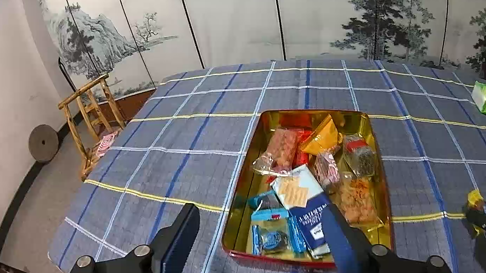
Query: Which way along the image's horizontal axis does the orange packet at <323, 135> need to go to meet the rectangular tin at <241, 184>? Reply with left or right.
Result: left
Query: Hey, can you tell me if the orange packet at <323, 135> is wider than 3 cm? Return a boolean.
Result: True
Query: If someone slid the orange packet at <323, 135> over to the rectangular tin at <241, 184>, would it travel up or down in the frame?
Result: down
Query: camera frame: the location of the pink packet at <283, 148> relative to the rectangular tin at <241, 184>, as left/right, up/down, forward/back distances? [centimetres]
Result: 5.6 right, 4.6 up and 3.8 forward
